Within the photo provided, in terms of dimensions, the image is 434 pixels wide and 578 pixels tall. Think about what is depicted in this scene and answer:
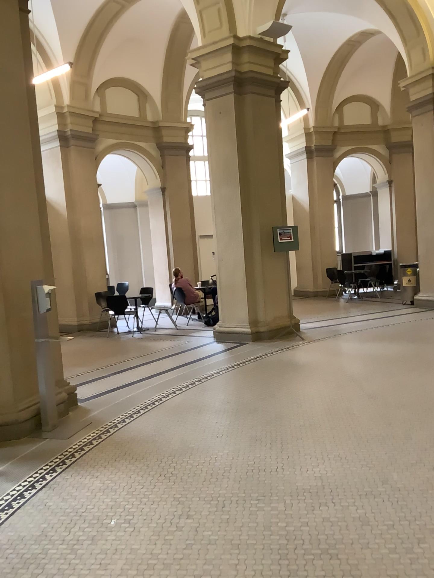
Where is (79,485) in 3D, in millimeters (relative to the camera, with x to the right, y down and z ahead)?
(-911, 1301, 3158)

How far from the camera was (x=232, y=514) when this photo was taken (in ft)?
8.79

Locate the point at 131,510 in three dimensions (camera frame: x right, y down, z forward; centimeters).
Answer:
(-50, 130, 280)

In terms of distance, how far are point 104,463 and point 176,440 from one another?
1.96ft

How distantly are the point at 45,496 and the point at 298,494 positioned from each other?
5.20ft

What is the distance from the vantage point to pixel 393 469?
305cm

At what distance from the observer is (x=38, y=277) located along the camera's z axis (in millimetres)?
4434

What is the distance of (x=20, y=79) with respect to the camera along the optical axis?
4.40 m

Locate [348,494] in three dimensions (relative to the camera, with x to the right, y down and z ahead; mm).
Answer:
(757, 1205, 2797)

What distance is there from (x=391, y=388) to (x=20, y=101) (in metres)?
4.38

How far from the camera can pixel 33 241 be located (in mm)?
4449

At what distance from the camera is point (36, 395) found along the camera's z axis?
4281mm

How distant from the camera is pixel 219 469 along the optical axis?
10.6ft

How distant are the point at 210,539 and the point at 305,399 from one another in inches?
87.9

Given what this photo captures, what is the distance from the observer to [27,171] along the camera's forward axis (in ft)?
14.4

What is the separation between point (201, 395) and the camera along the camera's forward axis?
4938 millimetres

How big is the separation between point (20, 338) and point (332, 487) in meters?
2.90
